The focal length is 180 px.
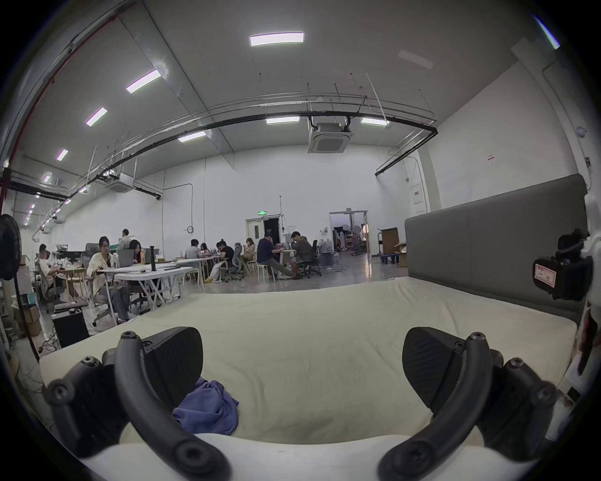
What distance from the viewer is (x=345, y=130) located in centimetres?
359.8

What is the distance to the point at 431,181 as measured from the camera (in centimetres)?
618.6

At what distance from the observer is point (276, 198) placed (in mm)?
7255

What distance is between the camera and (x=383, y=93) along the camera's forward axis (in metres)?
3.925

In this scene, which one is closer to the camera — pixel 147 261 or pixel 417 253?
pixel 417 253

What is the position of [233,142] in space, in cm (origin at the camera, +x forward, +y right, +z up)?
(640.1, -284.1, 415.5)

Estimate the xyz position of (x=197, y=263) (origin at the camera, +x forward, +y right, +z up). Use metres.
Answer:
(2.487, -1.630, -0.359)

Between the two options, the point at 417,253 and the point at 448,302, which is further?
the point at 417,253

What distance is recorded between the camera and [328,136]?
3714mm

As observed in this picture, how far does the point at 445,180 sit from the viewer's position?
566.7 cm

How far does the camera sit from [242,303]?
1.117 meters

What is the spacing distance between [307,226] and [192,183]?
18.808 feet

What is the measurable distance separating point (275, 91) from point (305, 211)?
4.651 meters

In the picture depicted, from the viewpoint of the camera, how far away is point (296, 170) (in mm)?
7316

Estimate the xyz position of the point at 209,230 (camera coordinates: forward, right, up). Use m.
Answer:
(7.058, -3.939, 0.476)

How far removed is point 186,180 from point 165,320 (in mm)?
8526

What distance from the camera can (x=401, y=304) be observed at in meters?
0.812

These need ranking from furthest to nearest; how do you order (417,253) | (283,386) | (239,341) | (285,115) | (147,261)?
(285,115) > (147,261) > (417,253) > (239,341) > (283,386)

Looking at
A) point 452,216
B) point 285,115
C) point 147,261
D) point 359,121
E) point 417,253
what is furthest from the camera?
point 359,121

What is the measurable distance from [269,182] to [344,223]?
3.661 m

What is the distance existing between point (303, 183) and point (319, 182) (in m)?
0.702

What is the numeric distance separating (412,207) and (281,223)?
244.50 inches

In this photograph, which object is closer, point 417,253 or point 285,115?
point 417,253
